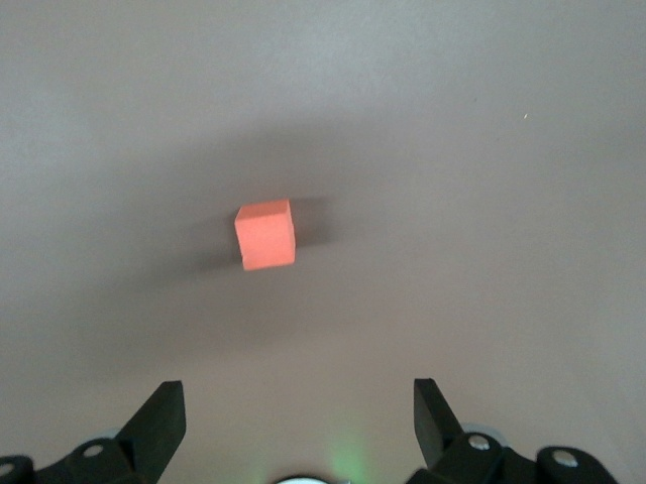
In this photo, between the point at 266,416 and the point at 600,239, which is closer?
the point at 600,239

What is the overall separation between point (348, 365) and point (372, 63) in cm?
41.4

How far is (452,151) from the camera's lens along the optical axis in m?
0.47

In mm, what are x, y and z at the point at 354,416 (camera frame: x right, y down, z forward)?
(47, 279, 625)

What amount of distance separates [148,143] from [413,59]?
1.036 feet

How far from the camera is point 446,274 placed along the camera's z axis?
53.3cm

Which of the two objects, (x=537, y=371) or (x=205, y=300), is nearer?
(x=205, y=300)

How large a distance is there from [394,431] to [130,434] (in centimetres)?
60.8

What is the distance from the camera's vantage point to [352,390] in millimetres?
604

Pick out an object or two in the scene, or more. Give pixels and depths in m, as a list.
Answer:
- orange block (266, 234): 0.441 m

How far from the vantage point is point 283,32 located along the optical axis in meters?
0.41

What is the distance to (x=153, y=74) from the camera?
424mm

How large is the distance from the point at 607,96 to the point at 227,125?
44.3 centimetres

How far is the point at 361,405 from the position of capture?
617 mm

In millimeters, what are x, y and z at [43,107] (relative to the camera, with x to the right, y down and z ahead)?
(-314, -152, 431)

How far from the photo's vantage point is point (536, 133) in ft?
1.53

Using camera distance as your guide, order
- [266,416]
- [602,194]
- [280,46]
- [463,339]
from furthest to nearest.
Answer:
1. [266,416]
2. [463,339]
3. [602,194]
4. [280,46]

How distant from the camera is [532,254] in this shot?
0.53 m
